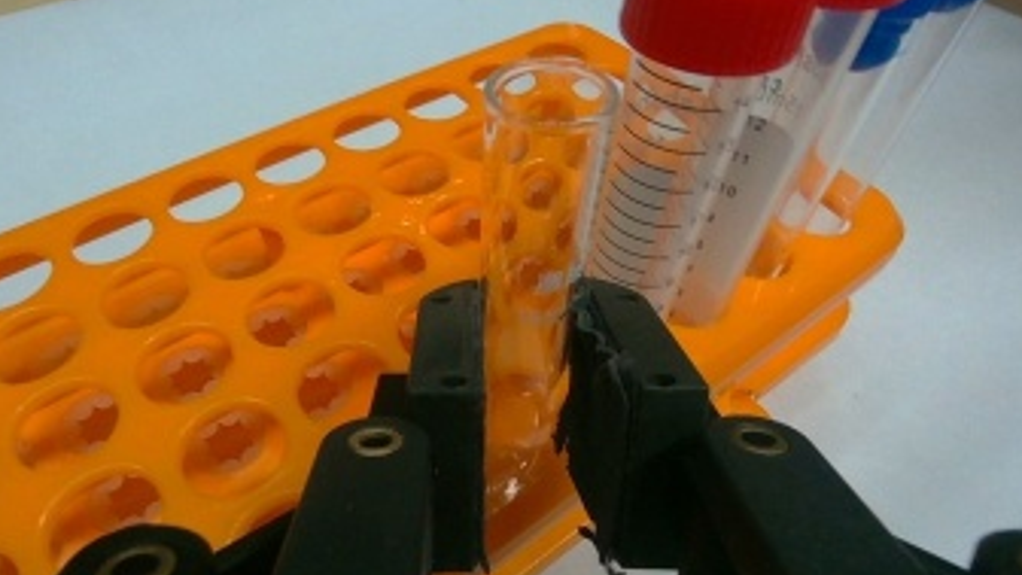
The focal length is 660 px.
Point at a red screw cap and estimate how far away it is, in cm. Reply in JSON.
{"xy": [719, 4], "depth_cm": 6.8}
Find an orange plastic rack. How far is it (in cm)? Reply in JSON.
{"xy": [95, 378], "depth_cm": 12.6}
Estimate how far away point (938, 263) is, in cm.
21.1
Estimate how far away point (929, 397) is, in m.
0.179
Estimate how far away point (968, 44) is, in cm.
29.8
